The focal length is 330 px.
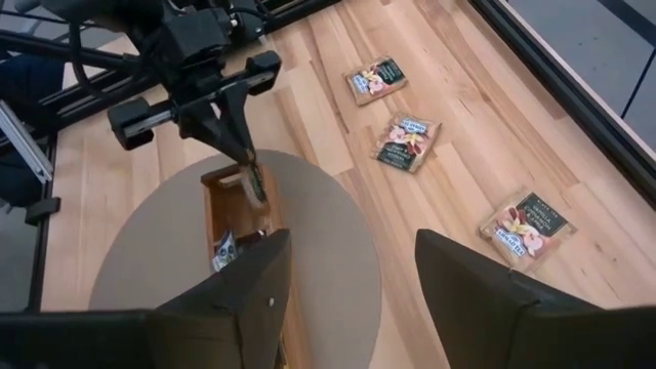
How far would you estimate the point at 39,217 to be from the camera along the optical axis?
1.696ft

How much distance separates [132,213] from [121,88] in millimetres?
247

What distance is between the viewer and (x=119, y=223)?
18.81 inches

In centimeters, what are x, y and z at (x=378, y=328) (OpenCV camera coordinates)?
(5.5, 14.5, 33.9)

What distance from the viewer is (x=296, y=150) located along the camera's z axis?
0.46 m

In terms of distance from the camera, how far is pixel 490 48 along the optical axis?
44.7cm

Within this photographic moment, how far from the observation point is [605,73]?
1276 millimetres

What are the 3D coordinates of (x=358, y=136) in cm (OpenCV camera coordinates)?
(4.4, -6.6, 44.1)

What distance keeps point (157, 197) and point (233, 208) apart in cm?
14.0

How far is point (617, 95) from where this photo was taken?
1.23m

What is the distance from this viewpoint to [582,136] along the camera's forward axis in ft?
1.21

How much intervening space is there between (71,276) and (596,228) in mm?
644

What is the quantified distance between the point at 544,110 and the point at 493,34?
0.14 meters

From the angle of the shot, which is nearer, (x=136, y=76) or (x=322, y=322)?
(x=322, y=322)

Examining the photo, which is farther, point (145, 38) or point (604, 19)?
point (604, 19)

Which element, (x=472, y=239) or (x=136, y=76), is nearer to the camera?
(x=472, y=239)

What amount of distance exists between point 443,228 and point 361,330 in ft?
0.46

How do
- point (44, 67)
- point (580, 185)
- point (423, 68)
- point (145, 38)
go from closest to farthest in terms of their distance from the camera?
point (145, 38) → point (580, 185) → point (423, 68) → point (44, 67)

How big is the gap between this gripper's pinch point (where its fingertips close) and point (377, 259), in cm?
27.0

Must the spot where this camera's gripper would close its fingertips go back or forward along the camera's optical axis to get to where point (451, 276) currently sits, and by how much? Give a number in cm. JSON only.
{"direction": "back", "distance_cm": 2.7}

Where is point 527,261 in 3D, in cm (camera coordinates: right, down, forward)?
(20.0, 7.4, 32.7)

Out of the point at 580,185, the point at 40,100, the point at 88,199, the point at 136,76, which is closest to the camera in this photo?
the point at 580,185

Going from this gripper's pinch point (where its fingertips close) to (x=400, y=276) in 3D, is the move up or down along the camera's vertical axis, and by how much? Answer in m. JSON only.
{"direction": "down", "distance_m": 0.077}

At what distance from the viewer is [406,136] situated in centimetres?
41.7

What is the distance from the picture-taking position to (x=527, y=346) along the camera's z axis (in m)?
0.06

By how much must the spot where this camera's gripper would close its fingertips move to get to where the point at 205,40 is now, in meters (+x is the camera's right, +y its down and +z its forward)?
(-0.114, -0.145, 0.176)

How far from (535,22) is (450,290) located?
1.81 metres
